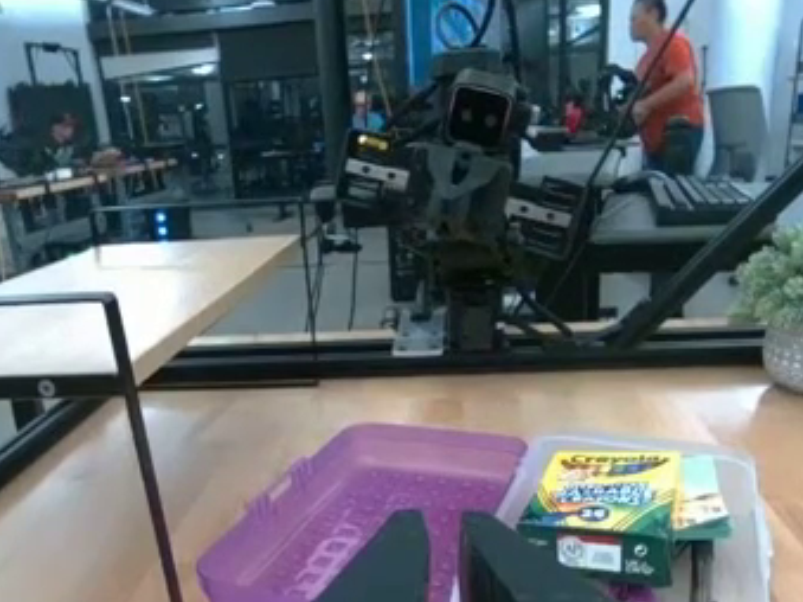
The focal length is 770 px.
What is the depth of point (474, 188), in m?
0.539
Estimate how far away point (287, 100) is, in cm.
374.1
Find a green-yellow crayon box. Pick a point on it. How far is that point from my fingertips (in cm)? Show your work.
Where the fingertips would meet: pixel (444, 549), depth ≈ 11.0 cm
Green-yellow crayon box: pixel (595, 517), depth ≈ 37.5 cm
Forward = object depth − fingertip depth = 37.5 − 11.0 = 26.5 cm
Right of the fingertips ≈ 9.9 cm
Down from the fingertips ≈ 3.1 cm
Straight-line distance = √(forward² + right² + down²) = √(26.5² + 9.9² + 3.1²) = 28.5 cm
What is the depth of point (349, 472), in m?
0.533
